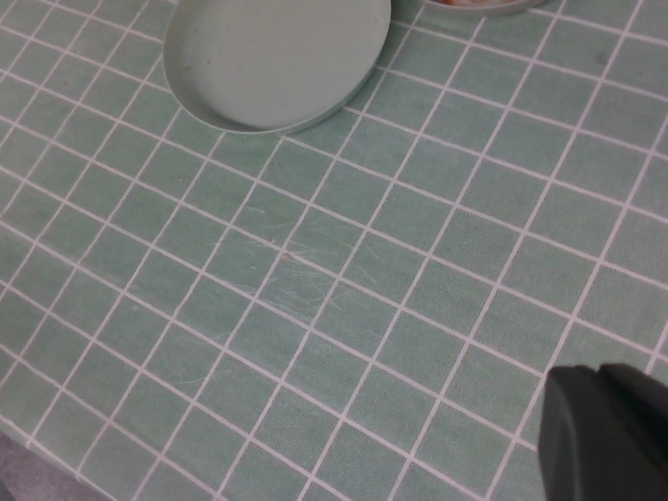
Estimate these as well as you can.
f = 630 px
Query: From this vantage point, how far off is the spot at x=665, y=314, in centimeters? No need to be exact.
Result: 37cm
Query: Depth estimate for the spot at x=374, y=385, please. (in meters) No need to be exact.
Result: 0.40m
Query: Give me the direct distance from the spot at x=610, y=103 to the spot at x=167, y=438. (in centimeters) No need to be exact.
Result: 37cm
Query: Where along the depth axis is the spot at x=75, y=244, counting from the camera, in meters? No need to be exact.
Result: 0.50m
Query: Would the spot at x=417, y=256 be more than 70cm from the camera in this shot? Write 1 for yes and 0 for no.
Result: 0
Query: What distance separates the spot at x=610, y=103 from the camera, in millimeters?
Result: 422mm
